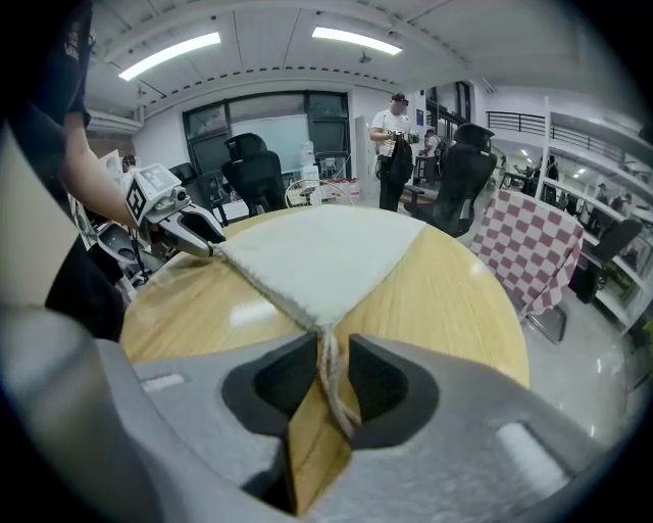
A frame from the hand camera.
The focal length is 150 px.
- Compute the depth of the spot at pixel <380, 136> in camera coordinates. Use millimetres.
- About 1471 millimetres.
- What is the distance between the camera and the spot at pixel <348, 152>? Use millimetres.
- It's 3347 millimetres away.
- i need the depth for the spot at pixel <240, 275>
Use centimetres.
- Maybe 20.0 centimetres.
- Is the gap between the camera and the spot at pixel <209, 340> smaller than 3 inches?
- no
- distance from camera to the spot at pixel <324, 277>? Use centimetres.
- Looks like 17.6 centimetres.
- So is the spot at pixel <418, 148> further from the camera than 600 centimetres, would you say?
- no
